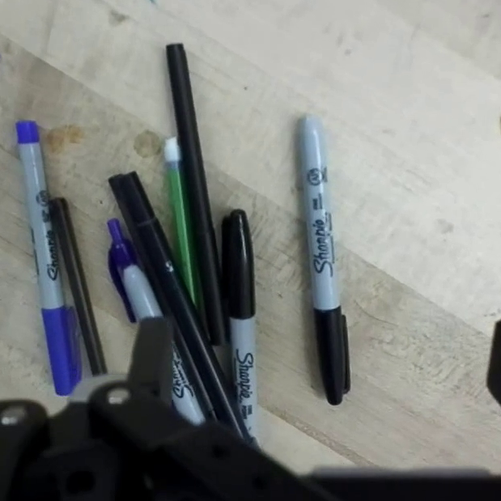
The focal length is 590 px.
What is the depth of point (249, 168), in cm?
26.6
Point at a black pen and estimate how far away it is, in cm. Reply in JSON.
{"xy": [58, 205], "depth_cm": 27.9}
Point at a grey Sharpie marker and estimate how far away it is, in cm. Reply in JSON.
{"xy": [332, 328], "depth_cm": 27.1}
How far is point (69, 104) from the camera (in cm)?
26.9
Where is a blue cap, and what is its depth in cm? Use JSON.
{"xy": [26, 125], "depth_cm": 26.6}
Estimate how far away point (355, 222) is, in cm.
26.7
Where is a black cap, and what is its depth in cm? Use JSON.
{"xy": [238, 253], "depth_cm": 26.8}
